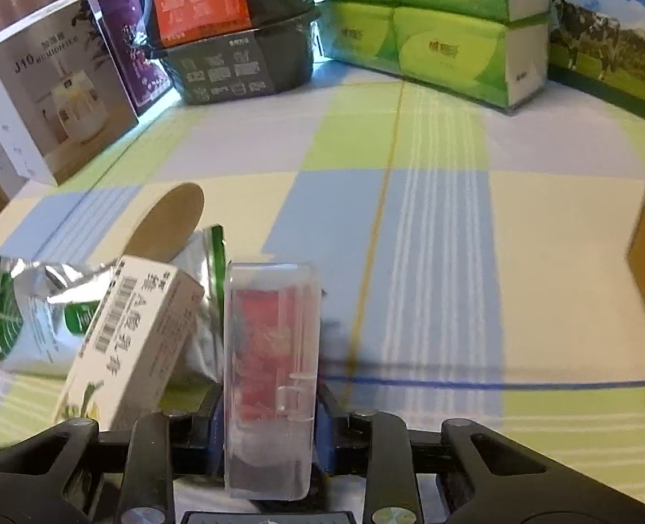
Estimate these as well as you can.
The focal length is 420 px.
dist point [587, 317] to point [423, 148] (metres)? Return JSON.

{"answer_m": 0.185}

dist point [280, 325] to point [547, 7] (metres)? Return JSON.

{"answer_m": 0.404}

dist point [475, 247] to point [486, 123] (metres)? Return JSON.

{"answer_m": 0.158}

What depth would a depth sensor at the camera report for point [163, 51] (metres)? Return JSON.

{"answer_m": 0.406}

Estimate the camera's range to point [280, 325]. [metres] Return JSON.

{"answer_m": 0.112}

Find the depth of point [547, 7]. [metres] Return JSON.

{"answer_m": 0.316}

